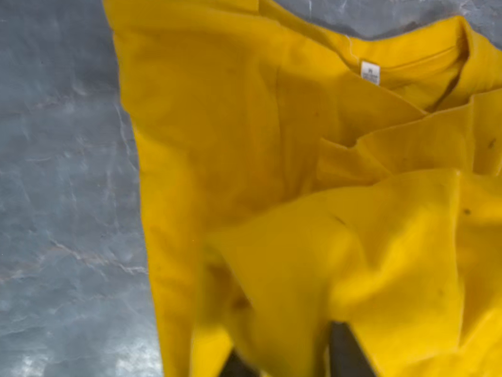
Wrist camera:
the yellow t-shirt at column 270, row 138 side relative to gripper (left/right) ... Left
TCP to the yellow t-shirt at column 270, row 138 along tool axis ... 8.4 centimetres
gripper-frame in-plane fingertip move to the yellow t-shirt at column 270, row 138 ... Left by 1.2 centimetres; up by 2.2 centimetres
